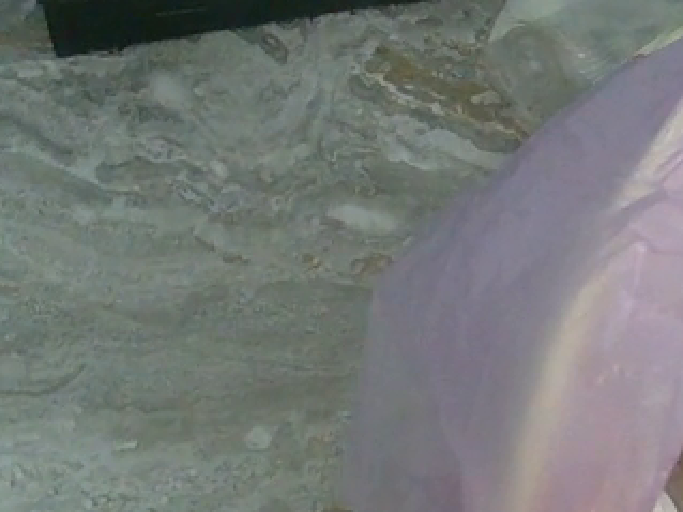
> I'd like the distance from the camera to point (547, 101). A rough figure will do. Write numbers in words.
forty-one centimetres
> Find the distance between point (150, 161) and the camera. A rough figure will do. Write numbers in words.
forty-one centimetres
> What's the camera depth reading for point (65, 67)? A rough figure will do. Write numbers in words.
forty-two centimetres
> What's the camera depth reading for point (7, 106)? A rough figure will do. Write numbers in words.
forty-one centimetres
